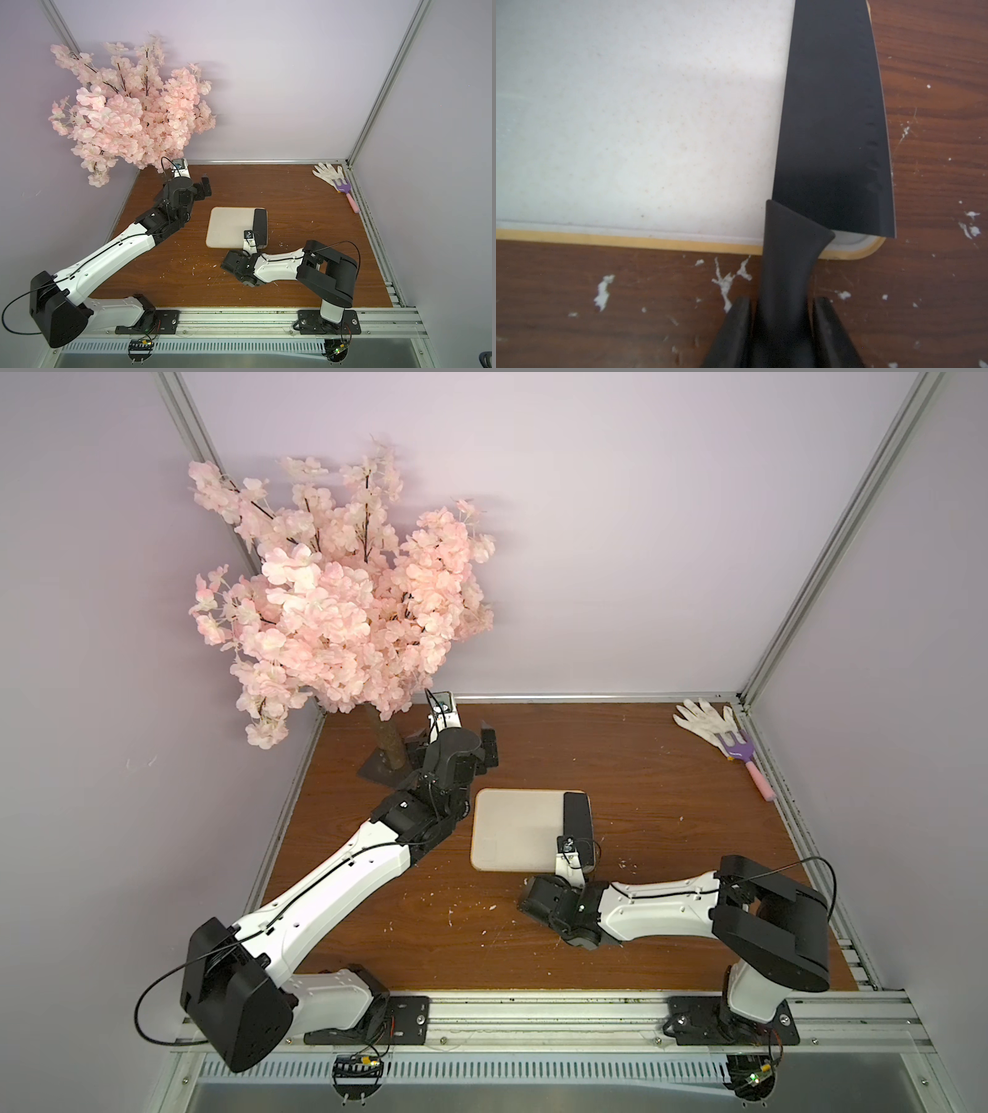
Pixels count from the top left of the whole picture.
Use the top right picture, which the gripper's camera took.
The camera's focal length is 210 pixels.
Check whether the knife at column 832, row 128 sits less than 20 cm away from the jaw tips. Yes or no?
yes
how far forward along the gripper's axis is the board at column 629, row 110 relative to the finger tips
Approx. 6.8 cm.
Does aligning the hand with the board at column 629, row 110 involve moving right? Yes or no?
no
